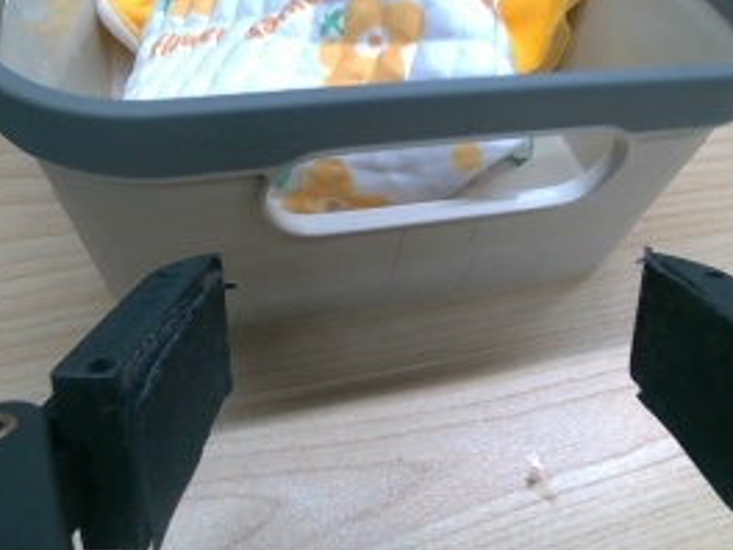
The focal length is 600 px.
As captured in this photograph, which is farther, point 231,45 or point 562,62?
point 562,62

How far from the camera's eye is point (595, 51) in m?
0.22

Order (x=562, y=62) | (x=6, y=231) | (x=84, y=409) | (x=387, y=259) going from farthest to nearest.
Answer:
1. (x=562, y=62)
2. (x=6, y=231)
3. (x=387, y=259)
4. (x=84, y=409)

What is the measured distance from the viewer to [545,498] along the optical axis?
0.16 meters

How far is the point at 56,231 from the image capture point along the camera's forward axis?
0.20m

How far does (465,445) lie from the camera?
169 mm

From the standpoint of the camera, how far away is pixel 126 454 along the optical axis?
68 millimetres

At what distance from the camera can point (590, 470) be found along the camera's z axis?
16.8 centimetres

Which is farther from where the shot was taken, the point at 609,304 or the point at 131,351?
the point at 609,304

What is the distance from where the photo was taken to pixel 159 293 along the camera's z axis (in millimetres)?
85

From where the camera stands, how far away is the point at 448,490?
0.16 m

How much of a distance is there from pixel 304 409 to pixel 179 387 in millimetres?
92

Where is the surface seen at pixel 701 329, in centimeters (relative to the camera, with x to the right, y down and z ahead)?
(4.7, 0.8, 8.4)

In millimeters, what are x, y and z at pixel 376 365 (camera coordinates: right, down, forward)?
(3, 27, 180)

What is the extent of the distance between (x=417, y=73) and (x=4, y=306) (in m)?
0.14

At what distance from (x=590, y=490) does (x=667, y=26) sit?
14.2cm

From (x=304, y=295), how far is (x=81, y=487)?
10.7cm

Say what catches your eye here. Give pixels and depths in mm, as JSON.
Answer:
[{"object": "bin", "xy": [378, 98], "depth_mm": 111}, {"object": "cloth", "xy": [337, 9], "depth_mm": 155}]
